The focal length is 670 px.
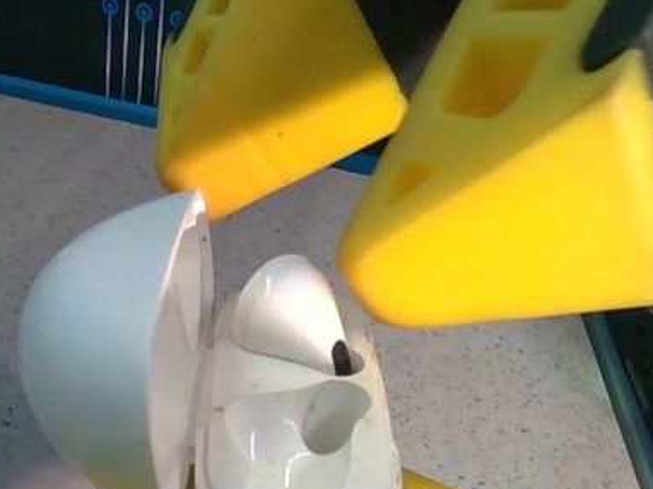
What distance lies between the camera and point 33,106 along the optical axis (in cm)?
64.1

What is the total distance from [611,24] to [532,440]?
0.346m

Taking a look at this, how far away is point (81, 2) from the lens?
26.70 inches

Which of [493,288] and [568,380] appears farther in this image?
[568,380]

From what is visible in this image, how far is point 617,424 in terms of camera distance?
0.398 m

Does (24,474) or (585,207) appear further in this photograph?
(24,474)

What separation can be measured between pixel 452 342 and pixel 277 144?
32.4 cm

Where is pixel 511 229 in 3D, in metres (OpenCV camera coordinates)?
(0.020, -0.001, 0.072)

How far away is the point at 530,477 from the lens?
0.346 m

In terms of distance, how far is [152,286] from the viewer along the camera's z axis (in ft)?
0.195

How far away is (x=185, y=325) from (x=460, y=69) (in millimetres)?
42

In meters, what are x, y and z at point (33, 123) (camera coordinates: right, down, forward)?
(-0.274, -0.113, 0.606)

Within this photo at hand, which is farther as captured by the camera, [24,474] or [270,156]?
[24,474]

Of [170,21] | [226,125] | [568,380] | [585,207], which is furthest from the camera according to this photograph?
[170,21]

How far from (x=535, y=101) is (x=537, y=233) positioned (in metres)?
0.014

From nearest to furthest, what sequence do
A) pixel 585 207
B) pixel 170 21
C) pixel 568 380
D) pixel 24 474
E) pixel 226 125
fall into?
pixel 585 207 < pixel 226 125 < pixel 24 474 < pixel 568 380 < pixel 170 21

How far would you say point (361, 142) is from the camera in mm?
149

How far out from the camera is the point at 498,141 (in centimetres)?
6.9

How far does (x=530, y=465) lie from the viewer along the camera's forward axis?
35.4cm

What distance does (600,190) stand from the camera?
6.8 cm

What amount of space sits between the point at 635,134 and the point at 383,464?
39mm

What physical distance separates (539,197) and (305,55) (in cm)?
7.8

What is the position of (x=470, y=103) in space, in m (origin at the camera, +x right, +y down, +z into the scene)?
(0.017, -0.016, 0.079)
